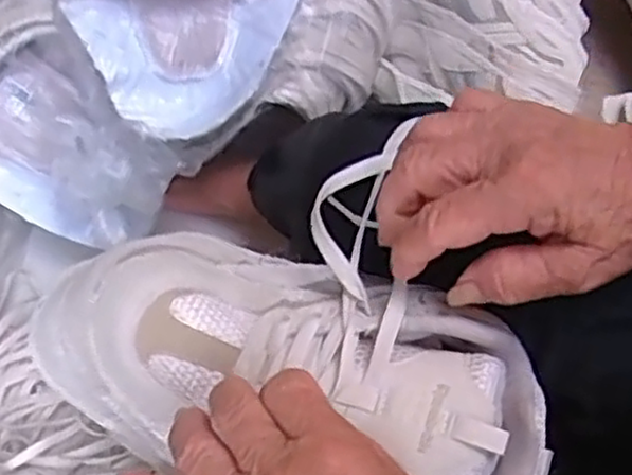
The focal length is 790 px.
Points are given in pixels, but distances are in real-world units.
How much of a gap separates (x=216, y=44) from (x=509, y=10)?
269 mm

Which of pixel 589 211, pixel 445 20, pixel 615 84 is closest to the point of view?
pixel 589 211

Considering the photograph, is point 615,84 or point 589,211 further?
point 615,84

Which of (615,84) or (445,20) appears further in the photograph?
(615,84)

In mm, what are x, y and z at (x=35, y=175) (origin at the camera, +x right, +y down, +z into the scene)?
(-249, -54, 760)

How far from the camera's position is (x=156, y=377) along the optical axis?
354mm

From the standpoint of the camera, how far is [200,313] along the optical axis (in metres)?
0.354

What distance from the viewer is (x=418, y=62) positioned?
2.526 ft

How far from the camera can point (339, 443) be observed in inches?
10.72

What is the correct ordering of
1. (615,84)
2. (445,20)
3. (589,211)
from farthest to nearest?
(615,84)
(445,20)
(589,211)

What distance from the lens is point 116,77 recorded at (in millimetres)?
668

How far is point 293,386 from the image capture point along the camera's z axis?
29.4 cm

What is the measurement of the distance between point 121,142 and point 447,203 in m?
0.421

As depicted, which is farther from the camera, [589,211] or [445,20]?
[445,20]

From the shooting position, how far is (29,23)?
2.331ft

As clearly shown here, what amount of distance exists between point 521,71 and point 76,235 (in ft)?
1.420

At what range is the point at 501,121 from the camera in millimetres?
307

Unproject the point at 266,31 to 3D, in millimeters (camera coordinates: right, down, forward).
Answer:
(-38, -171, 685)

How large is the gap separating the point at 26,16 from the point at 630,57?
61.5 centimetres

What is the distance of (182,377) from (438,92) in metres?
0.459

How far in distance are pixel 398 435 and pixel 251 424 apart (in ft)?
0.235

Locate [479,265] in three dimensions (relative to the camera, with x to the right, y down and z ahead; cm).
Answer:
(6.7, 1.2, 31.2)

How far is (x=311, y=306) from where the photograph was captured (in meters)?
0.363
